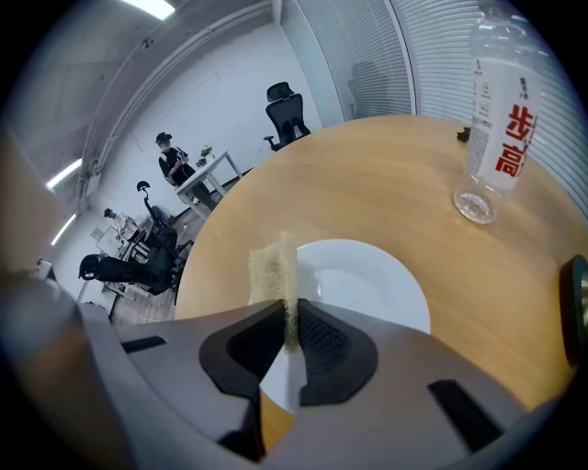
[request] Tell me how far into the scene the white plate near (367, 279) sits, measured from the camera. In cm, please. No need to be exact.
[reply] 11 centimetres.
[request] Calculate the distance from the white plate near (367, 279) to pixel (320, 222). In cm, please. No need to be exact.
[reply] 9 centimetres.
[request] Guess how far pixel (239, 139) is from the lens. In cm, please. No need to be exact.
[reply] 243 centimetres.
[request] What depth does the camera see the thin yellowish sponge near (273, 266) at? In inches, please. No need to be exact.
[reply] 5 inches.
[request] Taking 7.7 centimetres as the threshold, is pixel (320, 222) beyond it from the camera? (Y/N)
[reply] Y.
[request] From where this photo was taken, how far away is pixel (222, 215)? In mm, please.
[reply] 323 millimetres.
